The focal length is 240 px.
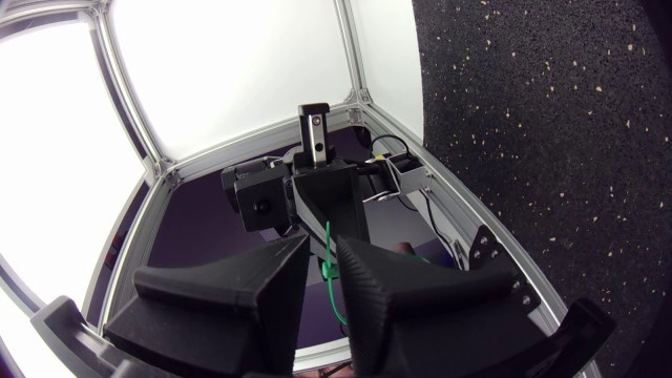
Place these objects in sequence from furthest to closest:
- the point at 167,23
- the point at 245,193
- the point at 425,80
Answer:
the point at 167,23 > the point at 425,80 > the point at 245,193

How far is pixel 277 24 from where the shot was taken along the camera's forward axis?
599mm

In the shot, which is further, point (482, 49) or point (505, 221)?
point (505, 221)

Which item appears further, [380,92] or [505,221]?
[380,92]

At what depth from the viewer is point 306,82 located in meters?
0.723

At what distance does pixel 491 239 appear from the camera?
277 millimetres

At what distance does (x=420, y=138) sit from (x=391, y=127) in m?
0.092

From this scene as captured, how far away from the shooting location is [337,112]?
764mm

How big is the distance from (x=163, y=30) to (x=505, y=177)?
905 millimetres

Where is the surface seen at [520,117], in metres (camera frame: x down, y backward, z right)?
(-0.069, -0.200, 0.222)

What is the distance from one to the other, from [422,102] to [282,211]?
351 millimetres

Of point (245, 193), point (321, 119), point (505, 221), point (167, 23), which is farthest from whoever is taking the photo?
point (167, 23)

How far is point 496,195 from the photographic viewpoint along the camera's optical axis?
0.286 meters

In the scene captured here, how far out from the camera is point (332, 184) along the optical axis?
0.558ft

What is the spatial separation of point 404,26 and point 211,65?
560 mm

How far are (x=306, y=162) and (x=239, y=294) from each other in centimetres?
14.9

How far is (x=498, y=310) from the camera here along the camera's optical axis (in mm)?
36

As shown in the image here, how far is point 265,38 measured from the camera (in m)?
0.614

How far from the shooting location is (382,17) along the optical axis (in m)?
0.441

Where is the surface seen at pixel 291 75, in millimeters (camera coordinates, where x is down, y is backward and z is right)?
(-321, -698, -110)

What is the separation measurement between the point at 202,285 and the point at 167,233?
7.673 feet

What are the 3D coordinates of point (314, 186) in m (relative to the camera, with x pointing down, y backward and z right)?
(0.007, -0.168, -0.008)

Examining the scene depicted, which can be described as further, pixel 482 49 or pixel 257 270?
pixel 482 49
